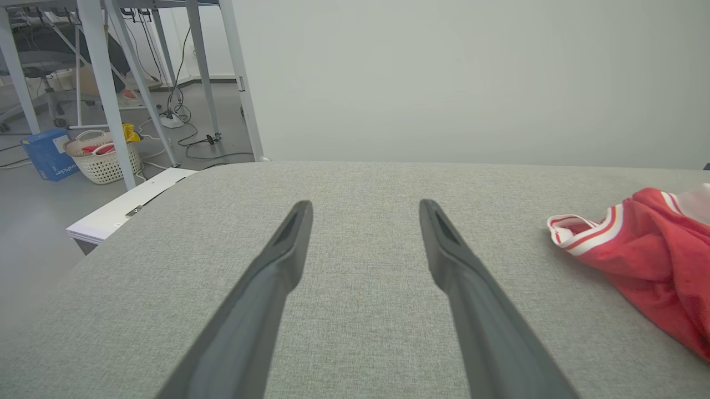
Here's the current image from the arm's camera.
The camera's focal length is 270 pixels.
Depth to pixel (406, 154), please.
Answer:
27.3 in
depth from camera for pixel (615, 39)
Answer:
19.8 in
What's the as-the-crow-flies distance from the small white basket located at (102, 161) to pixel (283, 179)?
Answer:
47.2 in
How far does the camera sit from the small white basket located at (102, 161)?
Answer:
43.8 in
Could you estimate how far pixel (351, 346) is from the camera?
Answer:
7.7 in
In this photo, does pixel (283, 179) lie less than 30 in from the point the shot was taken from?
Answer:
yep
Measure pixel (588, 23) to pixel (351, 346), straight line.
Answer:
27.4 in
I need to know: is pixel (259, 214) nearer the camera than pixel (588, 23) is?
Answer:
yep
